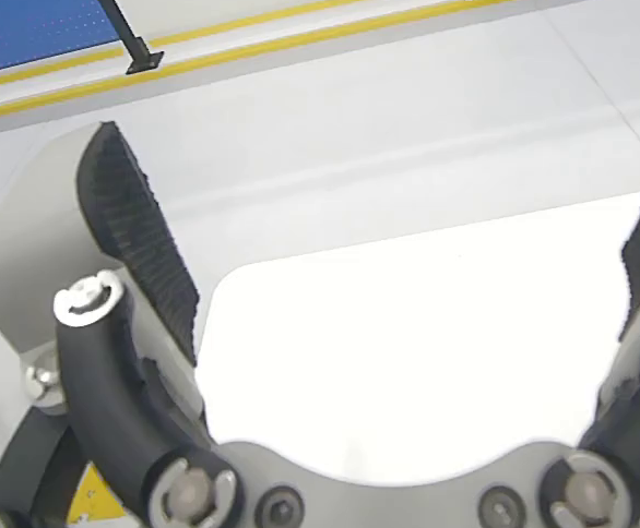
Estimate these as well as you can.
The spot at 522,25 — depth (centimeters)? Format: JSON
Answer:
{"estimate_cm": 160.8}
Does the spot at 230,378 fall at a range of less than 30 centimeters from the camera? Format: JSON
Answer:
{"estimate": false}
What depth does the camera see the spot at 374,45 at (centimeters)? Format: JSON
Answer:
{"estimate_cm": 177.3}
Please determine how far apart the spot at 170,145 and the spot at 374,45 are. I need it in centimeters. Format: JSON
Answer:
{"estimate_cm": 77.5}
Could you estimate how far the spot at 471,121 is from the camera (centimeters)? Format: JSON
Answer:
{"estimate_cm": 142.5}
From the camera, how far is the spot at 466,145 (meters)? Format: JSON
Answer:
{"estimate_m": 1.378}
